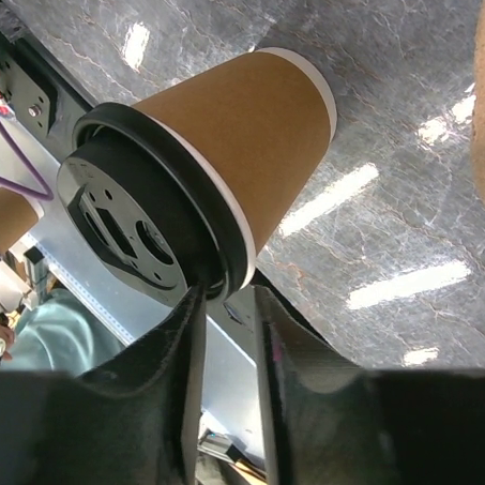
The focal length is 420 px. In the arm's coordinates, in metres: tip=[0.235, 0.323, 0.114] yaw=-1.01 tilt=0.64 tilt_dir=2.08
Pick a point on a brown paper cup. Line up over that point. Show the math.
Brown paper cup: at (254, 118)
Going straight down, the gripper lands at: (236, 287)
Gap right in the picture ≈ -0.022 m, after correcting for the viewing angle (in raw pixels, the point is right of the landing spot)
Gap up in the picture ≈ 0.040 m
Picture right, in the arm's axes = (cos(yaw), sin(yaw)) = (cos(-1.01), sin(-1.01)) = (0.532, -0.847)
Picture up, in the arm's axes = (-sin(yaw), cos(yaw)) = (0.847, 0.532)
Move = gap right * picture right + gap up * picture up = -0.022 * (0.532, -0.847) + 0.040 * (0.847, 0.532) = (0.022, 0.040) m
New position = tip + move = (0.235, 0.323) + (0.022, 0.040) = (0.257, 0.363) m
Distance to move = sqrt(0.022^2 + 0.040^2) = 0.046 m
Lined up before moving (within 0.02 m)? 0.046 >= 0.02, so no
